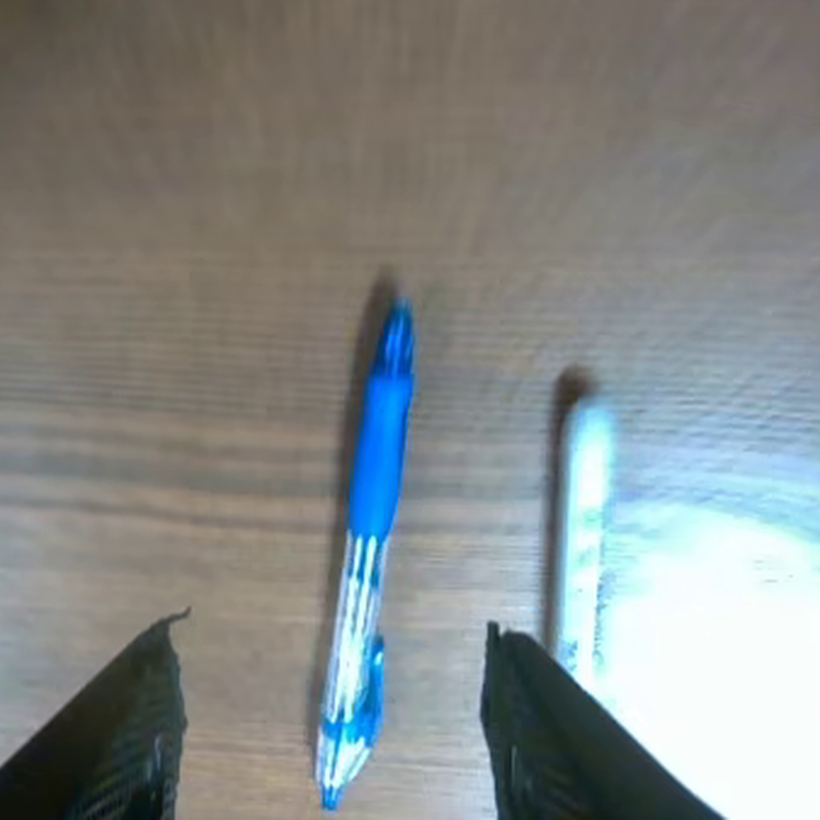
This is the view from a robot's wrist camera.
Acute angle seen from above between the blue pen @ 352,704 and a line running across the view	83 degrees
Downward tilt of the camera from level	72 degrees
